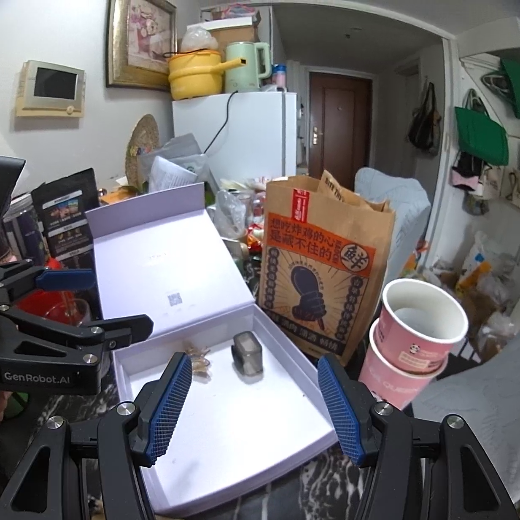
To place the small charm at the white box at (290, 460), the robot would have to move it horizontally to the right in the image.
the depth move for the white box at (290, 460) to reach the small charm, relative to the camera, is farther
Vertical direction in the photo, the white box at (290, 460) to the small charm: up.
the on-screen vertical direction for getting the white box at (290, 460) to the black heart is up
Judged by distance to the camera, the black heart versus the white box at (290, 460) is farther.
